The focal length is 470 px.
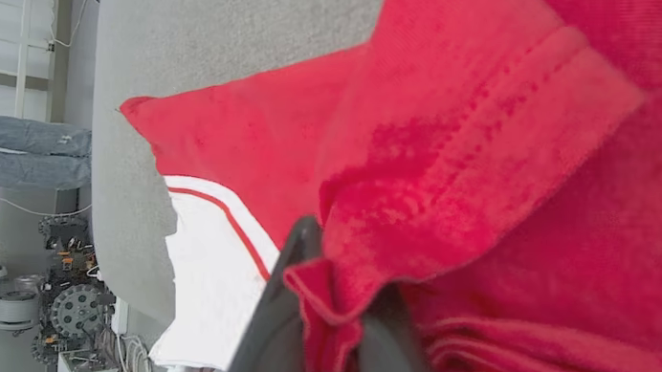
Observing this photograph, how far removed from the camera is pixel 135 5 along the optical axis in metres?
0.463

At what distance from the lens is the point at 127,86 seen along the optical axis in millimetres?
466

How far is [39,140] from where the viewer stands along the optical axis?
169.6cm

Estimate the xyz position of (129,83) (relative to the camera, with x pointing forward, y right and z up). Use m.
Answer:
(0.461, -0.202, 0.103)

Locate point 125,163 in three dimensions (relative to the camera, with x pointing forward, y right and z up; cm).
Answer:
(44.8, -20.0, 2.2)

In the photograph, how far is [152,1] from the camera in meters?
0.416

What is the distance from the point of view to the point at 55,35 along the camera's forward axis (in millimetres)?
2996

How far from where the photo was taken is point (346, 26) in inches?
8.13

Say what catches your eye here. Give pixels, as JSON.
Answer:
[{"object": "red cloth", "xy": [562, 130]}]

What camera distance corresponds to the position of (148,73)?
0.413 m

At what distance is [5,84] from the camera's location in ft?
9.563
